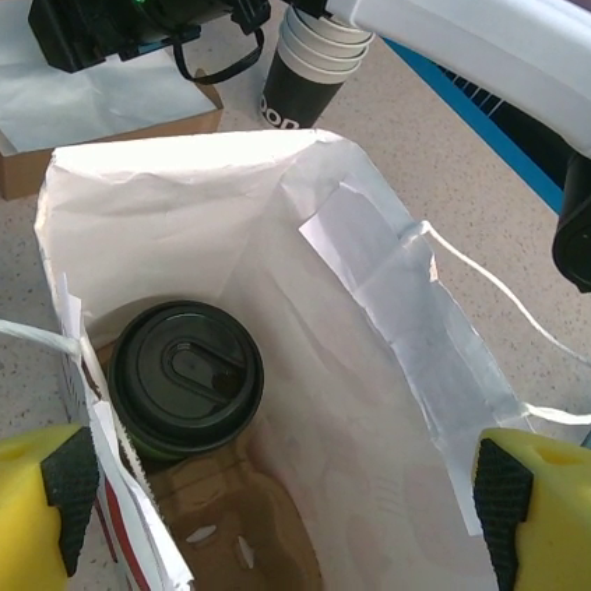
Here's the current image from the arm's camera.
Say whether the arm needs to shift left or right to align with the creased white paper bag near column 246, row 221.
Left

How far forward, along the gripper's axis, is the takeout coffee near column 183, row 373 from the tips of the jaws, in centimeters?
Around 16.6cm

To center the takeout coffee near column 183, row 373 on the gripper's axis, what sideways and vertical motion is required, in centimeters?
5.3cm left, then 11.9cm down

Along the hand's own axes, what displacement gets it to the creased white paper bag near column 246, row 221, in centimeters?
2.0cm left, then 4.3cm down, then 19.9cm forward

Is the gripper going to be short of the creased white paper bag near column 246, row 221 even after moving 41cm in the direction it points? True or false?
False

